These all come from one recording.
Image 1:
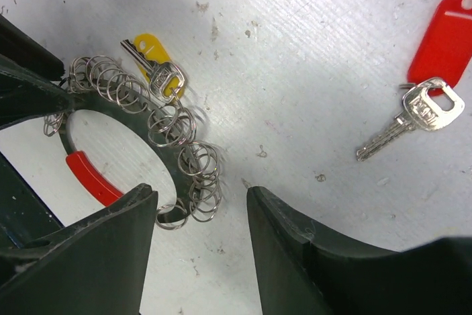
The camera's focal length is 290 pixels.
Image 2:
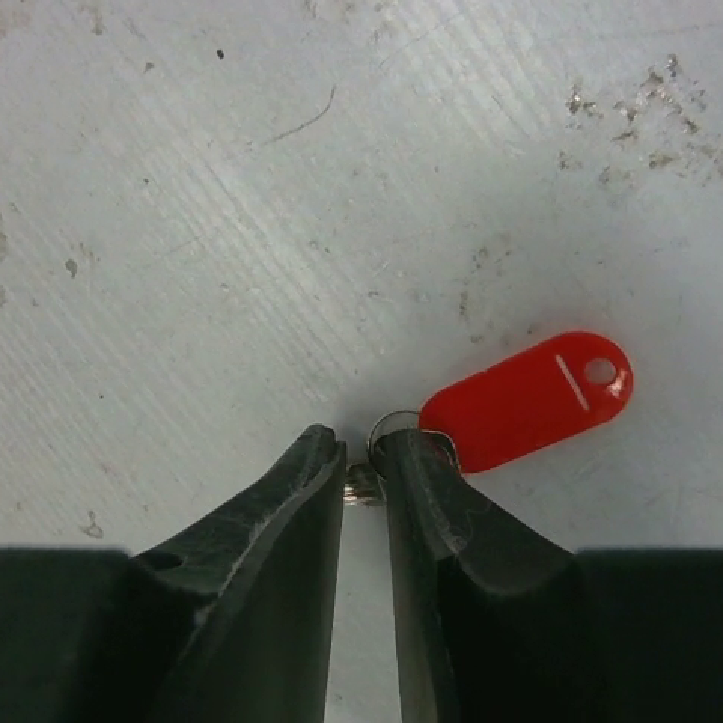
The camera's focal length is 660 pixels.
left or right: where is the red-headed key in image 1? right
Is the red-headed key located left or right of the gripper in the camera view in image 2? right
